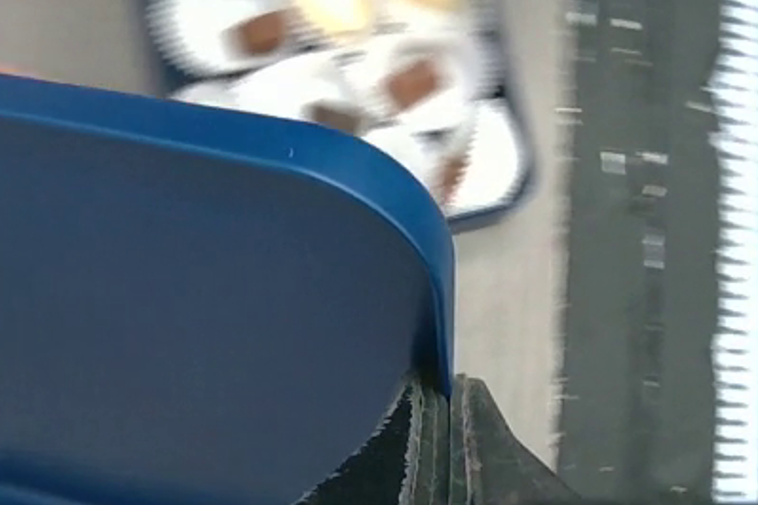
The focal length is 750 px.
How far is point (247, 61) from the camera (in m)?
0.42
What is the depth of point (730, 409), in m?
0.46
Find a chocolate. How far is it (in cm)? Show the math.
Position in the image: (415, 82)
Edges: (391, 97), (435, 70)
Apparent size = √((435 - 391)² + (97 - 70)²) = 52 px
Actual size ≈ 3.1 cm
Distance from the camera = focal length · actual size / apparent size = 750 · 3.1 / 52 = 44.7 cm
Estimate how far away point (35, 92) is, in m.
0.11
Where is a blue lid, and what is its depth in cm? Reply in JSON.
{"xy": [132, 304], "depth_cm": 15.8}
